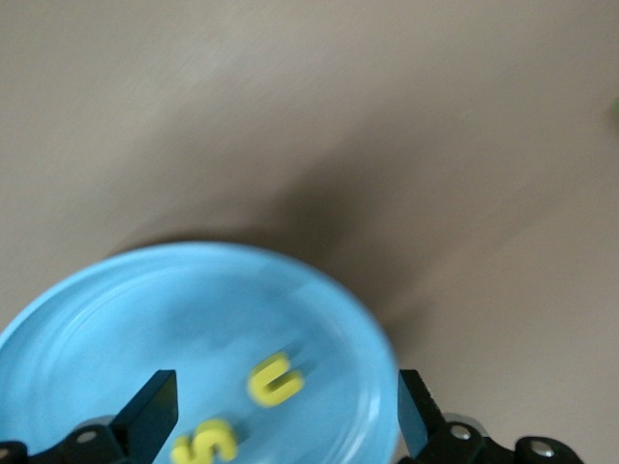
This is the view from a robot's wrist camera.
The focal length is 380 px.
- how far is the blue plate near (116, 318) off the gripper centerline, left or right, in centimetres?
- 8.2cm left
- Project the fingertip-to-blue plate near (116, 318) vector onto the approach axis: how long is it, in centimetres?
- Roughly 1.2cm
- Up-down offset from the TCP line to the blue plate near (116, 318), per the wrist camera, in centimetres?
- 2.3cm up
